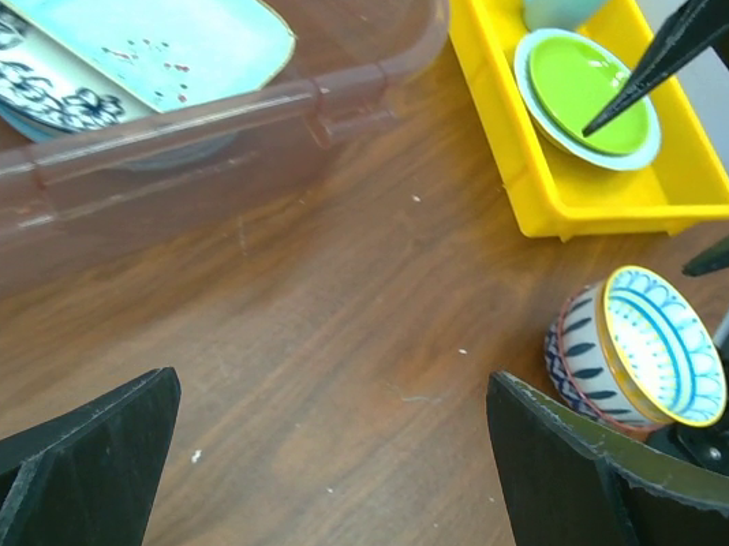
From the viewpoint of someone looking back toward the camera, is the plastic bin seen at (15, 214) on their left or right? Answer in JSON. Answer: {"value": "right"}
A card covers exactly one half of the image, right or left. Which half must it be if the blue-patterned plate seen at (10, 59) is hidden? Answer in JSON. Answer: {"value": "left"}
